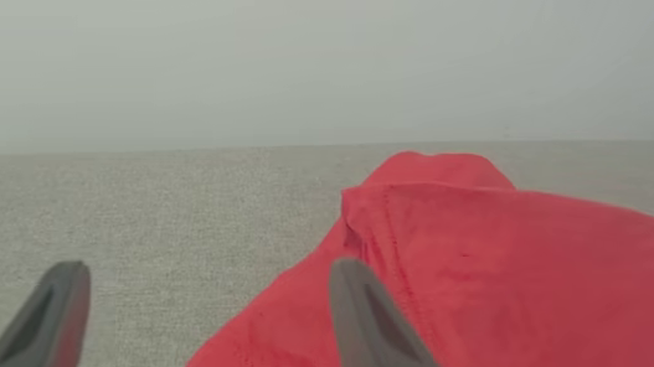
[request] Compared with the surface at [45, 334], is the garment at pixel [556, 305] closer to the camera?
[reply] no
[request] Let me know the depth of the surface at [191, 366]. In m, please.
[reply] Its depth is about 0.226 meters.
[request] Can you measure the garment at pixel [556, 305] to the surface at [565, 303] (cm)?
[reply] Just about 0.4 centimeters.
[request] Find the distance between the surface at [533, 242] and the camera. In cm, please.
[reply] 25.1 centimeters from the camera.
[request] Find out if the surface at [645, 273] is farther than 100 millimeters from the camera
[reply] yes
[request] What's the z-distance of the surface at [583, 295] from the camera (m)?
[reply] Roughly 0.245 meters.
